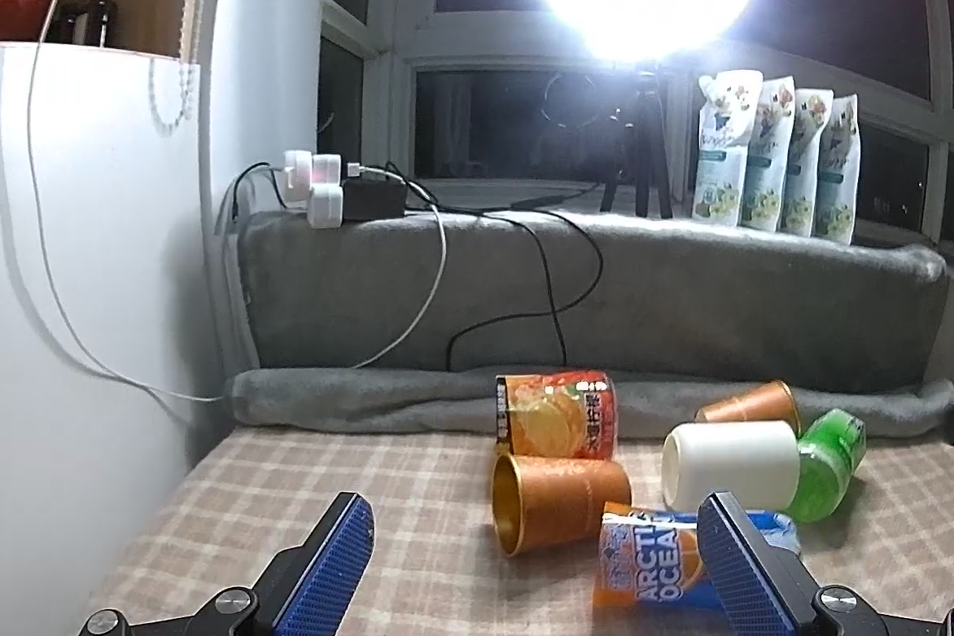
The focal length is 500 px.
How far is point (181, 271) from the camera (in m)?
0.424
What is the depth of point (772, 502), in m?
0.349
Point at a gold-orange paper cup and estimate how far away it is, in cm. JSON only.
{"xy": [558, 504], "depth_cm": 31.1}
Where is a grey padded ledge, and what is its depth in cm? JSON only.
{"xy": [595, 304], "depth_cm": 48.5}
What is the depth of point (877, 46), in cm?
99.5
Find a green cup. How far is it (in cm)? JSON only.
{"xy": [827, 467], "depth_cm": 33.2}
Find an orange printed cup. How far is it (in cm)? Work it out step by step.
Position in the image: (558, 414)
Edges: (496, 415), (616, 415)
Size in pixels = 616 - 496 = 120 px
Physical size ≈ 9.4 cm
Distance from the camera = focal length · physical size / size in pixels = 500 · 9.4 / 120 = 39.2 cm
